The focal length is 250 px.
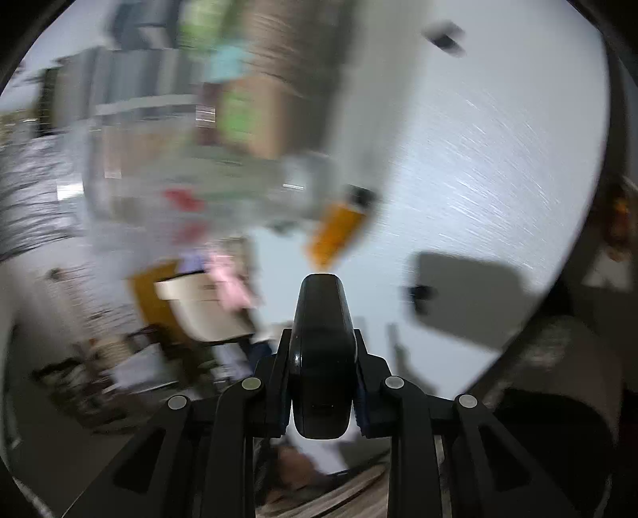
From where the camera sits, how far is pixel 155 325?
1269mm

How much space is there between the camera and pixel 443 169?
13.3cm

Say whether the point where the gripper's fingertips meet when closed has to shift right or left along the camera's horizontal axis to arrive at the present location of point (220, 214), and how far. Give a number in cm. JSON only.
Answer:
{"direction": "left", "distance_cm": 8.8}

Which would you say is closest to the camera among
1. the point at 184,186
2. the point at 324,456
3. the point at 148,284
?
the point at 184,186

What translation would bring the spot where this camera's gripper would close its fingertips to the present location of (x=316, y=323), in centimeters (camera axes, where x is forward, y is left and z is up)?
(-3.5, 0.3, 1.8)

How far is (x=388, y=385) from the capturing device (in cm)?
7.6

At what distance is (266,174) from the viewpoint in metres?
0.218

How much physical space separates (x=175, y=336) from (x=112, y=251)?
1.555m

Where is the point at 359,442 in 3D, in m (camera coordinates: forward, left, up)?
(0.296, -0.056, -0.240)

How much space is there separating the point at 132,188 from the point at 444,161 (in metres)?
0.212

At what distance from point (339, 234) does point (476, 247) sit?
4.37 inches

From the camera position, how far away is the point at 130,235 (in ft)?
0.464

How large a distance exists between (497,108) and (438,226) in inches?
3.53

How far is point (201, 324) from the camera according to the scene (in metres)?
0.407

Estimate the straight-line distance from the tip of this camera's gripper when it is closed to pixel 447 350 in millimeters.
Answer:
104

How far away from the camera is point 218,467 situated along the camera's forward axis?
4.2 centimetres

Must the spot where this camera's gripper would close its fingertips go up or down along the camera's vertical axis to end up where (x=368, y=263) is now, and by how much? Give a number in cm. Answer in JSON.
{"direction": "up", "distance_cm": 4.7}

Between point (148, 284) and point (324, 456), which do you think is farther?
point (148, 284)

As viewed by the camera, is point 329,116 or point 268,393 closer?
point 268,393

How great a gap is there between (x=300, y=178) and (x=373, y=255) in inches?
4.36

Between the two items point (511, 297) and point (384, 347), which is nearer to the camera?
point (511, 297)

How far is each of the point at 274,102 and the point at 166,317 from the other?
1.521m

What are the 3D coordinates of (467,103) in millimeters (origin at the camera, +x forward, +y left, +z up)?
(103, -89, 105)

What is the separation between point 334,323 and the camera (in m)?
0.094

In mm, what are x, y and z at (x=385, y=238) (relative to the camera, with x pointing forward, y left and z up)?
(183, -50, 28)

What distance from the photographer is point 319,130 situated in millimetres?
197

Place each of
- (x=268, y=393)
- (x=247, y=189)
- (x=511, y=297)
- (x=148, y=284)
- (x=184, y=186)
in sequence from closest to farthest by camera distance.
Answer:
1. (x=268, y=393)
2. (x=511, y=297)
3. (x=184, y=186)
4. (x=247, y=189)
5. (x=148, y=284)
